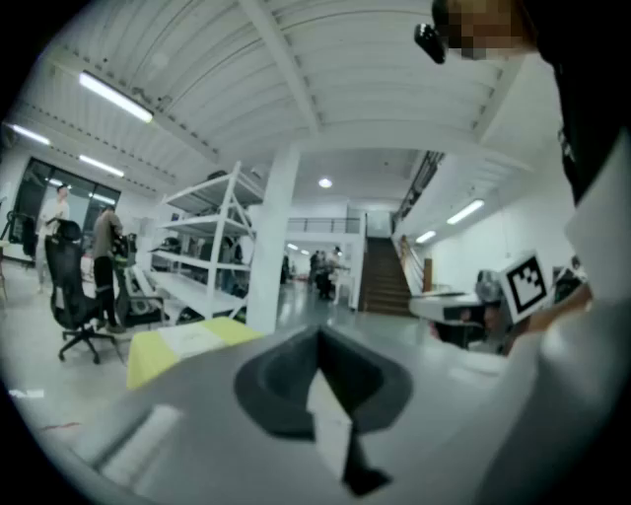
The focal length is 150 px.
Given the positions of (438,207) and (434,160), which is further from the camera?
(438,207)

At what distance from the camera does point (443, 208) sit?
2.788 metres

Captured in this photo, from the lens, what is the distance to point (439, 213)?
3057 millimetres

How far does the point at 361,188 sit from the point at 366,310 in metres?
6.137

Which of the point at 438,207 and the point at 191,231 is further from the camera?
the point at 438,207

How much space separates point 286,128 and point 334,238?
231.84 inches

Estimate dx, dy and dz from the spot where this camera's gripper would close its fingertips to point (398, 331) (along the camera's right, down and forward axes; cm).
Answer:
(130.4, 121.0, 194.8)

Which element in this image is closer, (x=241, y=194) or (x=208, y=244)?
(x=208, y=244)

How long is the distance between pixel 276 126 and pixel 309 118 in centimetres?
63.4

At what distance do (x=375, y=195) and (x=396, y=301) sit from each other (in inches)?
218.18

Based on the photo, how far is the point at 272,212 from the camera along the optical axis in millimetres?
1529

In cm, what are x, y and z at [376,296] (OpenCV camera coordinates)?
(138.0, 100.5, 328.5)

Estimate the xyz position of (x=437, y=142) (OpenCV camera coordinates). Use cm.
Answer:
(137.4, -128.0, 118.0)

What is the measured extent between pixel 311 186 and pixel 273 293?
7402 millimetres

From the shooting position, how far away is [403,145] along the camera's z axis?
132.6cm

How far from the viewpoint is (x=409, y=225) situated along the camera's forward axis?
165.90 inches

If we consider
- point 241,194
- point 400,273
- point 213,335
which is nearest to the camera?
point 213,335

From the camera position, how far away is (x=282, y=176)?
62.01 inches

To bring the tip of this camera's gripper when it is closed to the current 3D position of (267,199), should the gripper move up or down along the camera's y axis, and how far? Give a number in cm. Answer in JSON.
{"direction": "up", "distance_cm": 66.3}

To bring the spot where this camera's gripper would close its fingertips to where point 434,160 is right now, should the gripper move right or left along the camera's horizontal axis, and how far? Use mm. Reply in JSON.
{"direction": "right", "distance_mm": 2528}

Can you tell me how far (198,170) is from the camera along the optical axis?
2.535 m

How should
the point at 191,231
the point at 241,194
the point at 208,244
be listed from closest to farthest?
the point at 208,244, the point at 241,194, the point at 191,231

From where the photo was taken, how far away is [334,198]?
787.7 centimetres

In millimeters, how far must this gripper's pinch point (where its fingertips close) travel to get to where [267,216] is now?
1594

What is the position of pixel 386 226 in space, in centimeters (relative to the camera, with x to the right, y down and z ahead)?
(345.6, -136.6, 691.9)

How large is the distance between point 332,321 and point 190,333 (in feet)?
7.304

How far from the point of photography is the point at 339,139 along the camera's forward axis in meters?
1.507
